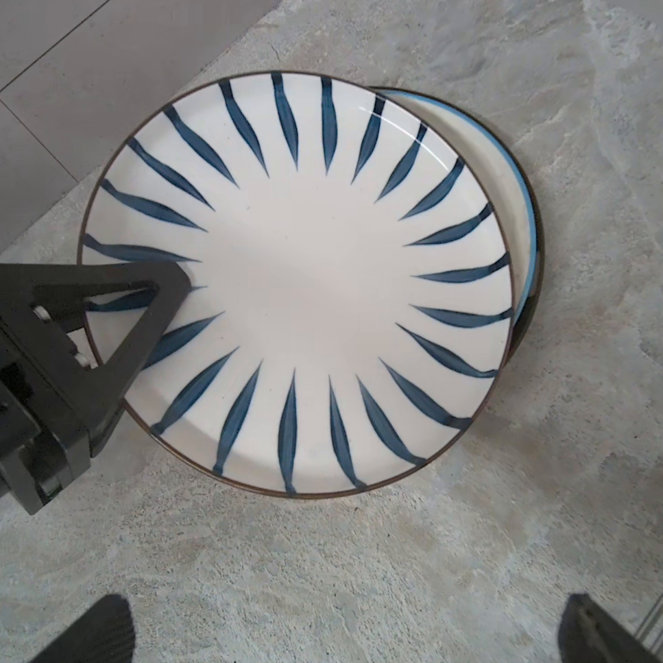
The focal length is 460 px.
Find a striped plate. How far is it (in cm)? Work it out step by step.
Location: (305, 279)
Endpoints: (265, 493), (345, 80)
Size in the image = √((345 - 265)² + (493 - 80)²) = 421 px
True size ≈ 20.6 cm
Distance = focal length × true size / size in the image = 460 × 20.6 / 421 = 22.5 cm
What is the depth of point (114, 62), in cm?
38.2
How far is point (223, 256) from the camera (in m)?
0.238
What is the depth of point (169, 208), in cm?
23.2
